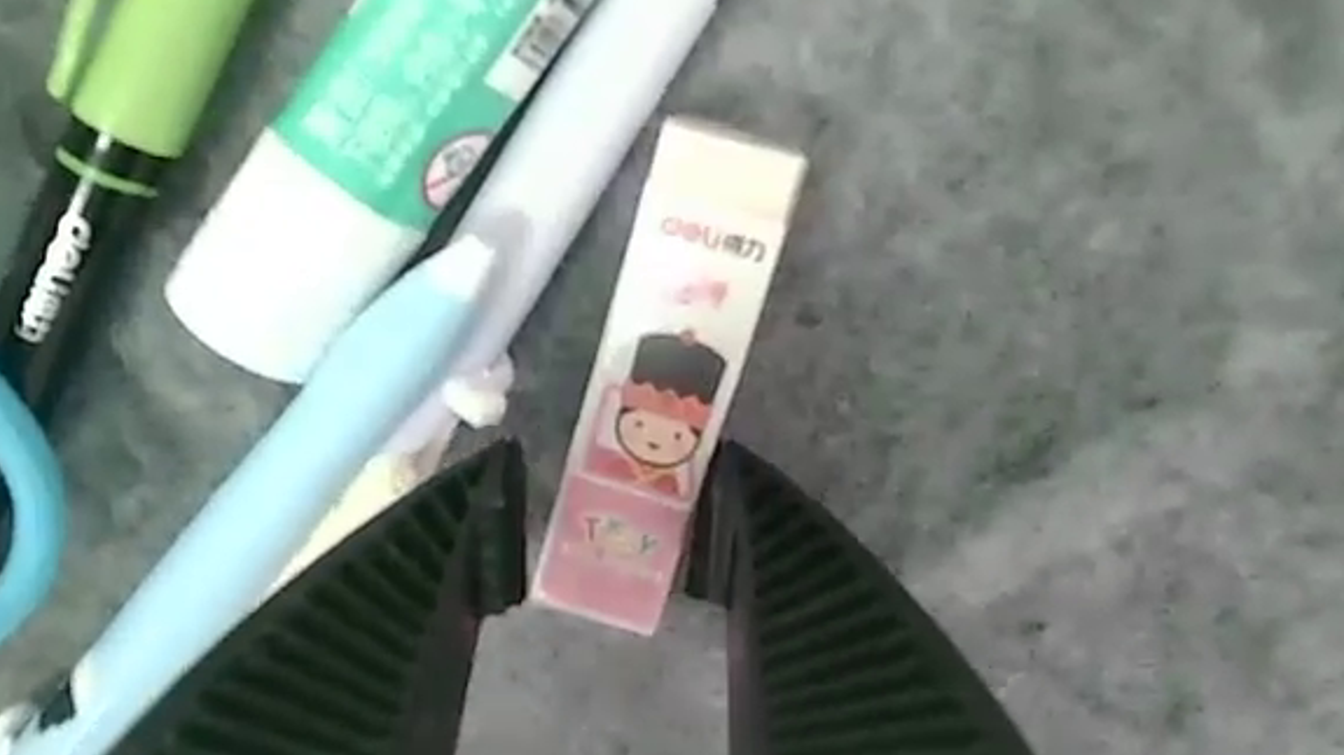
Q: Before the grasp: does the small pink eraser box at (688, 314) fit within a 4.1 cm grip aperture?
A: Yes
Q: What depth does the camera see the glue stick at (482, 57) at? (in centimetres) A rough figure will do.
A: 11 cm
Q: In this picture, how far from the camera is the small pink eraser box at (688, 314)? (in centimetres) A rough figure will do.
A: 12 cm
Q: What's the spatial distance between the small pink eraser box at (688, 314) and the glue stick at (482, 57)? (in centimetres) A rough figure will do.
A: 4 cm
